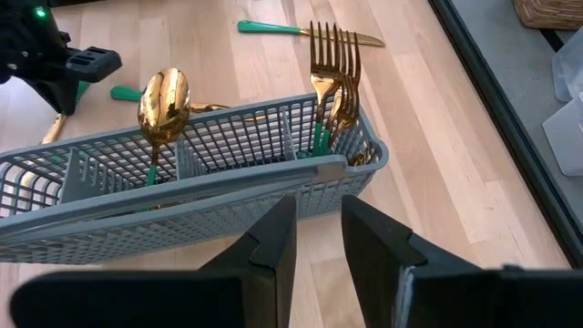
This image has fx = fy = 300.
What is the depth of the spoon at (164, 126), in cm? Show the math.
Actual span ≈ 4.0 cm
Edges: (137, 117), (181, 132)
Apparent span = √((181 - 137)² + (132 - 117)²) = 46 px
Distance from the camera = focal length × actual span / apparent span = 300 × 4.0 / 46 = 26.1 cm
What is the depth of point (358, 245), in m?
0.09
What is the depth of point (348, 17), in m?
0.48
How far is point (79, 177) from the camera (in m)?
0.27
